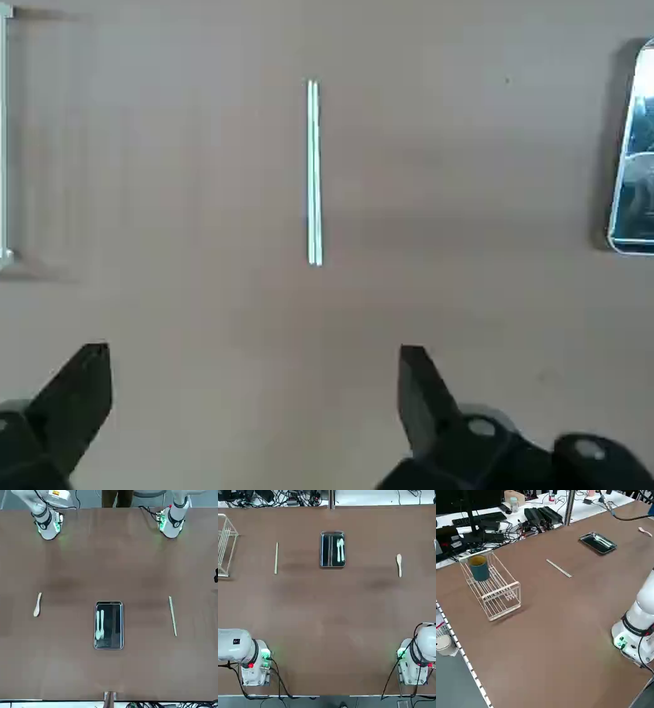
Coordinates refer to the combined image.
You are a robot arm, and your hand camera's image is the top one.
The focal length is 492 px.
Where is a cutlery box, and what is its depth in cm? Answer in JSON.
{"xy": [651, 149], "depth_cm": 59.5}
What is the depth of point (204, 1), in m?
0.57
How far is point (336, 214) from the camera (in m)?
0.62
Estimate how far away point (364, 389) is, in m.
0.65
